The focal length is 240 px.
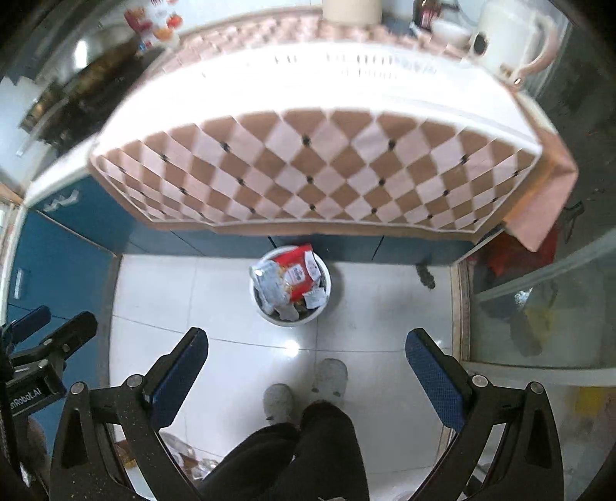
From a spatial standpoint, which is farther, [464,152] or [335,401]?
[335,401]

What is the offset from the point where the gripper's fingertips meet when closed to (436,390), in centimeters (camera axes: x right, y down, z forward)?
(5.6, 2.5, -4.4)

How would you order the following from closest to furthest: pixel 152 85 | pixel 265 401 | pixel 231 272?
pixel 152 85 → pixel 265 401 → pixel 231 272

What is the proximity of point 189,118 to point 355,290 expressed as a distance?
2.520ft

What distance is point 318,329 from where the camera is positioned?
2.769 ft

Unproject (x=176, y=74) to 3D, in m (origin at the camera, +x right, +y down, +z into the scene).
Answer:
(-0.281, -0.384, 0.342)

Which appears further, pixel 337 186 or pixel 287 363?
pixel 287 363

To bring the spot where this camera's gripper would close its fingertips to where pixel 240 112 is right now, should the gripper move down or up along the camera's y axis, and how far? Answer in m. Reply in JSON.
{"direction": "up", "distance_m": 0.225}

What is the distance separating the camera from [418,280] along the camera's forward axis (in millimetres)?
874

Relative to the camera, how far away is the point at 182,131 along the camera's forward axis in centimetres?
27.3

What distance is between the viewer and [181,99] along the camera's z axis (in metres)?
0.300

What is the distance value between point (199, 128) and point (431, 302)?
0.919 metres

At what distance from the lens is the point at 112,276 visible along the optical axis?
93.1 cm

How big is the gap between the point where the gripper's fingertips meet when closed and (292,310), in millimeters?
580

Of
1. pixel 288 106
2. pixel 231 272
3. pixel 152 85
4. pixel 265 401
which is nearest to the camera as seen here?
pixel 288 106

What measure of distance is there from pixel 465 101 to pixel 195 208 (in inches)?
20.87

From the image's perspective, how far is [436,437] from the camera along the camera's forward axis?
26.13 inches

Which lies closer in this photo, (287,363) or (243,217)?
(243,217)

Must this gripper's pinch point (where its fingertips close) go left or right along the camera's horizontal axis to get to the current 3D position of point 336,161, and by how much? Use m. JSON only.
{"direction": "right", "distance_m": 0.039}

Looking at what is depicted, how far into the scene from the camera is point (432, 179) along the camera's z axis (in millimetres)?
356

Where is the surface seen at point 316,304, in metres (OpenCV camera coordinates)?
(0.020, 0.140, 0.678)

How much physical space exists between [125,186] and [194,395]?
823 millimetres

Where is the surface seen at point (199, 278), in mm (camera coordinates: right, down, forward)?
(-452, 96, 919)

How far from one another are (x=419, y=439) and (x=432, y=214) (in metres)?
0.861

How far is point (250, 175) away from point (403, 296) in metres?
0.728

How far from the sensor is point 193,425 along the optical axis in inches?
28.86

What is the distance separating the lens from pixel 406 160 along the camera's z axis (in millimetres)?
325
